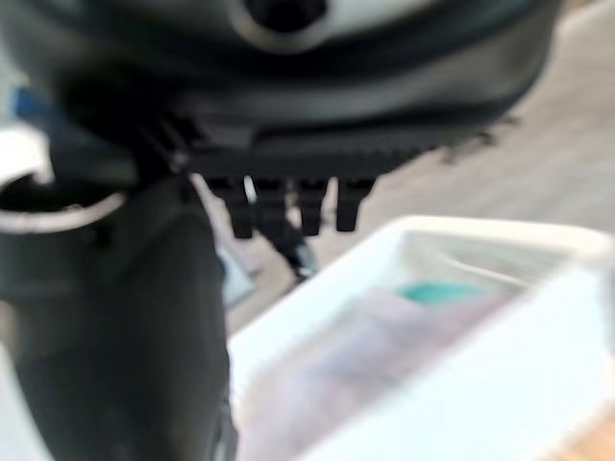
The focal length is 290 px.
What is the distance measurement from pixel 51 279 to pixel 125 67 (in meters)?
0.038

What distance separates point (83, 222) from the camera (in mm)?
50

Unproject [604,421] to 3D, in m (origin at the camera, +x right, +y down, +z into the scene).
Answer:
(0.205, 0.125, 0.194)

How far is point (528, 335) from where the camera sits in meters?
0.175

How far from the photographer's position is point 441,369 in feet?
0.560

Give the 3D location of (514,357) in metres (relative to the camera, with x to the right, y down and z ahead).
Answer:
(0.127, 0.072, 0.177)

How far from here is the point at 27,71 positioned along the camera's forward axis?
49 millimetres

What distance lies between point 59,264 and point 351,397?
0.215 meters

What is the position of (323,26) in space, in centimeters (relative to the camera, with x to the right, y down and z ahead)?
(0.3, -3.3, 4.5)

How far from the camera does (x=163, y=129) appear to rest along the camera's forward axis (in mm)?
61

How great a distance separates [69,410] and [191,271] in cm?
3.5

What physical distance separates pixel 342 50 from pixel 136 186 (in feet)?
0.149

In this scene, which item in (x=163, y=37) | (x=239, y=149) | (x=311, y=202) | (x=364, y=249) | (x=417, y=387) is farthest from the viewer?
(x=364, y=249)

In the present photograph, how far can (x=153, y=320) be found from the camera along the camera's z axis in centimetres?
6.1

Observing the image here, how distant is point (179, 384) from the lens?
0.067 metres

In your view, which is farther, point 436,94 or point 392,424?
point 392,424

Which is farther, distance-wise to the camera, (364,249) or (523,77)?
(364,249)

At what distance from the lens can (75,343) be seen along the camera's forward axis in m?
0.054

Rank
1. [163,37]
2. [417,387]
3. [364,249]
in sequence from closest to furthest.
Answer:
[163,37] < [417,387] < [364,249]

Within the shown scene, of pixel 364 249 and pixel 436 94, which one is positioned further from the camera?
pixel 364 249

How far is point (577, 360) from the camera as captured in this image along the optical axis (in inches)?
7.34

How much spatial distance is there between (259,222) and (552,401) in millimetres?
226
